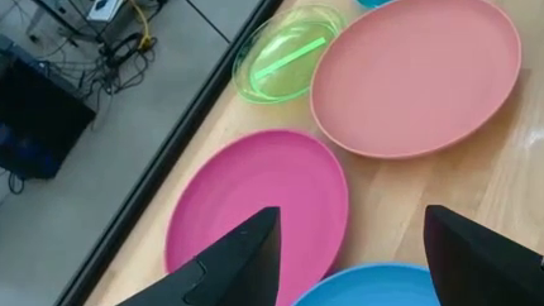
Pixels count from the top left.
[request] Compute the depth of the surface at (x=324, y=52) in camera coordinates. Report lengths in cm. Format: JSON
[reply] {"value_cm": 43.8}
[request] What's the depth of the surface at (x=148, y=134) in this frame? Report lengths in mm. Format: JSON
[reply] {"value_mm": 2241}
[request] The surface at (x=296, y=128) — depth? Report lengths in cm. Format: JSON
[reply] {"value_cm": 44.4}
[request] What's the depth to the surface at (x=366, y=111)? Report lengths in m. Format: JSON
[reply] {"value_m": 0.406}
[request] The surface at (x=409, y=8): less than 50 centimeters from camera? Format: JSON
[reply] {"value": true}
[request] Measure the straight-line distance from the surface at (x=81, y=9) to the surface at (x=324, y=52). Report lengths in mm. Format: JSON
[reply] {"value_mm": 3028}
